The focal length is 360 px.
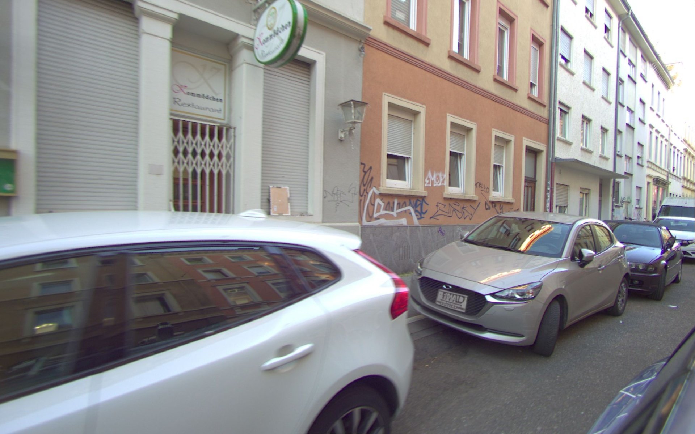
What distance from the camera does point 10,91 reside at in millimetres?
3667

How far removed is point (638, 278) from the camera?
6468mm

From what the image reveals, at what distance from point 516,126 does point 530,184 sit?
2329 mm

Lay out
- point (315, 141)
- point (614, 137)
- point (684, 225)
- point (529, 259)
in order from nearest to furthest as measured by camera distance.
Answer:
point (529, 259) → point (315, 141) → point (684, 225) → point (614, 137)

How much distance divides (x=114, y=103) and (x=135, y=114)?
9.7 inches

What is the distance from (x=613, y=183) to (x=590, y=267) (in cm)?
1765

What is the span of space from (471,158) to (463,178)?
52 cm

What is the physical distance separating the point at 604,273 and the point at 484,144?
5.74 meters

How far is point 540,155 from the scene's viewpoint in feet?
41.4

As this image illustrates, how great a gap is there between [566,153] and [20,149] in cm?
1571

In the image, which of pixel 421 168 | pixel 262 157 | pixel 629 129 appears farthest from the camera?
pixel 629 129

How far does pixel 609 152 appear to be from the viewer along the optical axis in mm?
18030

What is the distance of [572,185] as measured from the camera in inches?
568

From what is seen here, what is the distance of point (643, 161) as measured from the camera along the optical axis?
22.5 metres

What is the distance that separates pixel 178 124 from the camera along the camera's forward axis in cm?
572

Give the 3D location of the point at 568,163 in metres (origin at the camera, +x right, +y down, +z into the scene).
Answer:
(8.78, -1.85, 13.96)

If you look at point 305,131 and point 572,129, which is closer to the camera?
point 305,131

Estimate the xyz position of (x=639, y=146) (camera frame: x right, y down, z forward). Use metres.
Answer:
(18.04, -3.90, 21.87)

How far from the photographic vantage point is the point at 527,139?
11.5 m

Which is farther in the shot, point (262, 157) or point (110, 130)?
point (262, 157)

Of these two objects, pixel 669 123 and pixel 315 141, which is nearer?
pixel 315 141

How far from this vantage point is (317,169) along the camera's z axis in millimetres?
6245

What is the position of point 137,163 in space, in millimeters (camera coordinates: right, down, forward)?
(-2641, -607, 4606)
